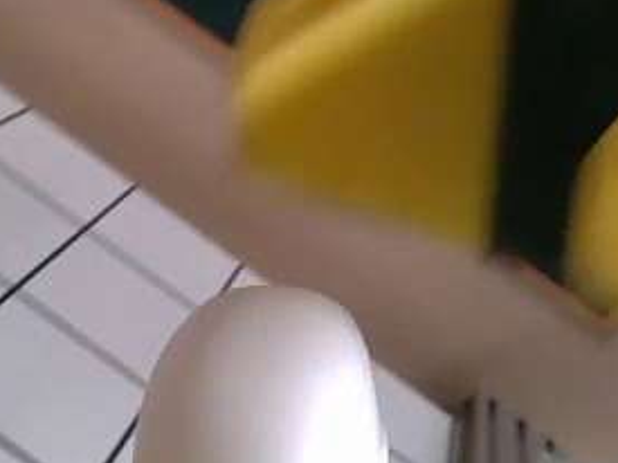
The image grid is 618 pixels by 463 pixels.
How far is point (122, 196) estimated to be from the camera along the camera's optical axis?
0.644 meters

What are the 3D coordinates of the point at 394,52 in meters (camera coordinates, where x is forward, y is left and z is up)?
(0.131, -0.012, 0.026)

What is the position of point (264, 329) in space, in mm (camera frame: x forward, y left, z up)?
(73, 4, -8)

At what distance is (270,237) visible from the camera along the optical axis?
0.735m

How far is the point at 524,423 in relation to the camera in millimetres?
754

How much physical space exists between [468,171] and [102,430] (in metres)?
0.349

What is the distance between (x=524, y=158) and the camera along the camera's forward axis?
0.156 meters

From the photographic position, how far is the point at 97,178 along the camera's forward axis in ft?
2.113

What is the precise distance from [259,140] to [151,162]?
0.624 m

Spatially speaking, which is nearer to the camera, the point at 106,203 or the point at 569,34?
the point at 569,34

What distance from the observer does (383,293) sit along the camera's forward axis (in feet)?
2.424

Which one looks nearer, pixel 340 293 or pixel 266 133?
pixel 266 133

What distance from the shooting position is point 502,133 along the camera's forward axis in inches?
5.93

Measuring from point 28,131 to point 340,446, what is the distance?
1.998ft

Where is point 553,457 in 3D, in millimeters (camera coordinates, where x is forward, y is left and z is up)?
(737, -199, -185)

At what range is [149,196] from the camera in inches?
26.37

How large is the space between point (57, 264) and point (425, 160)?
1.418 ft

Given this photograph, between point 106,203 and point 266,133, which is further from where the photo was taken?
point 106,203

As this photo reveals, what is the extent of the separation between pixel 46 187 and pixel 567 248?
1.580 feet

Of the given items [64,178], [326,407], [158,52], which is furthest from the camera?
[158,52]

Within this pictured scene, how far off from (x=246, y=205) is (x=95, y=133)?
0.138 m

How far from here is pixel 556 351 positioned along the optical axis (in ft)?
2.398

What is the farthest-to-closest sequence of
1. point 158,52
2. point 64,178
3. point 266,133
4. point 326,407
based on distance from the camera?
point 158,52
point 64,178
point 266,133
point 326,407
